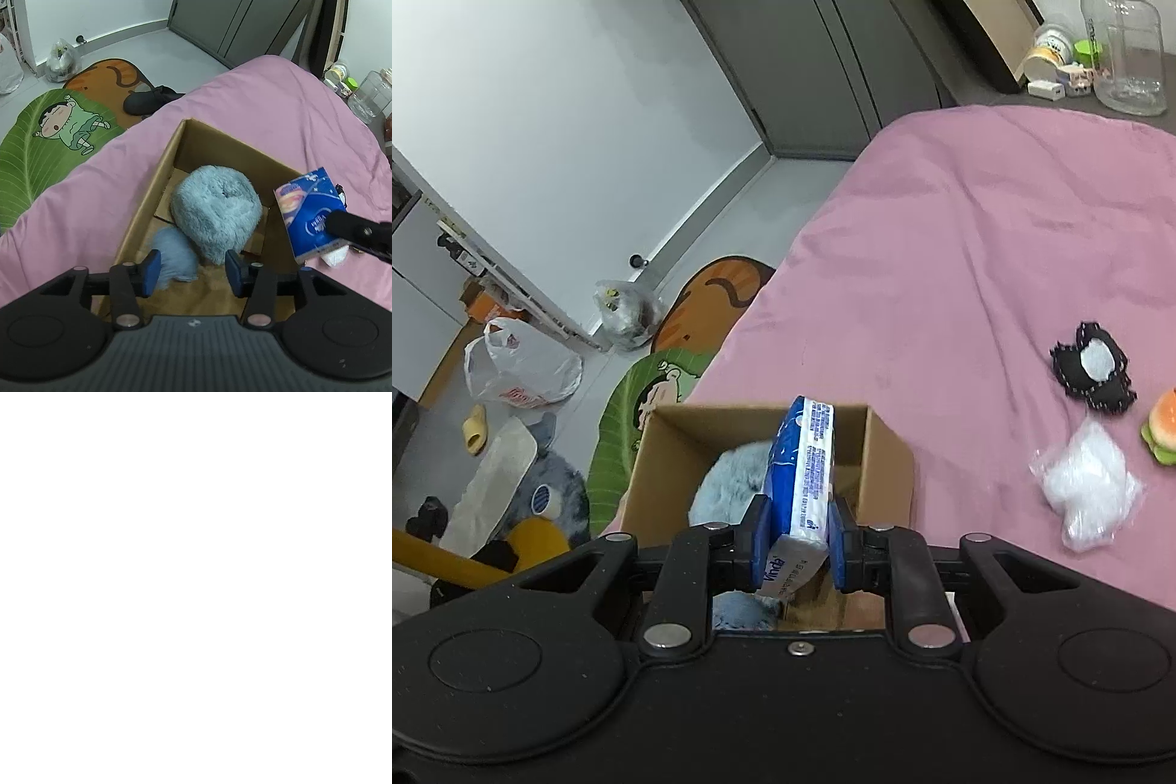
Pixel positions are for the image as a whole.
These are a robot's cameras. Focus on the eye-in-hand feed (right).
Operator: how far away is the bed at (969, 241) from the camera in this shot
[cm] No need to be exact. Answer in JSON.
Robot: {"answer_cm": 35}
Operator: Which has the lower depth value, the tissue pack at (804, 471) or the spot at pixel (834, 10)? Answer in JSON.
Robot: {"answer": "tissue pack at (804, 471)"}
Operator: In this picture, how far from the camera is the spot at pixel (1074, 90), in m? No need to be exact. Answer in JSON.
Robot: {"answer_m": 0.45}
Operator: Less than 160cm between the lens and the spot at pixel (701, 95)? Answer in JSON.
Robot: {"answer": true}
